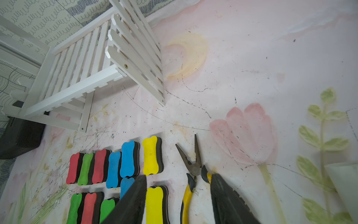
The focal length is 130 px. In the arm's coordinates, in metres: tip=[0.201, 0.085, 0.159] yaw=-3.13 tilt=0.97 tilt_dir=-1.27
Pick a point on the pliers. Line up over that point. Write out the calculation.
Pliers: pixel (193, 168)
Going straight down, the gripper lands at: (210, 178)
Error right in the picture ≈ -0.027 m
Error up in the picture ≈ 0.014 m
Picture right, in the arm's axes = (cos(yaw), sin(yaw)) = (cos(-3.13), sin(-3.13)) = (-1.000, -0.012)
Picture up, in the arm's axes = (-sin(yaw), cos(yaw)) = (0.012, -1.000)
Move = error right × picture right + error up × picture up = -0.027 × (-1.000, -0.012) + 0.014 × (0.012, -1.000) = (0.027, -0.014) m
New position = tip + move = (0.201, 0.085) + (0.027, -0.014) = (0.228, 0.071) m
Length of the move = √(0.027² + (-0.014)²) = 0.030 m
Lined up to begin with (within 0.02 m)? 0.030 ≥ 0.02, so no
